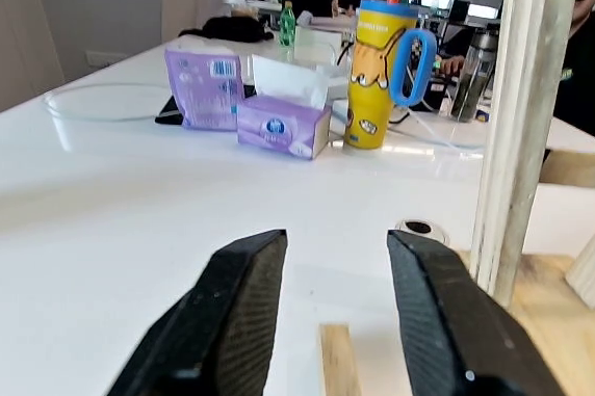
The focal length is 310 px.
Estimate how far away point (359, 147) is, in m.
0.523
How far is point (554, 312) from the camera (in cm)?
23.9
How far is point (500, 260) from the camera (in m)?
0.214
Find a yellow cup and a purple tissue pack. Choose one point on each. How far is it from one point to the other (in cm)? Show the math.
Yellow cup: pixel (385, 33), depth ≈ 42.4 cm
Purple tissue pack: pixel (205, 80), depth ≈ 44.7 cm
Gap in the image plane ≈ 25.6 cm
Depth gap = 44.7 − 42.4 = 2.3 cm
Distance = √(gap in the image plane² + depth gap²) = √(25.6² + 2.3²) = 25.7 cm
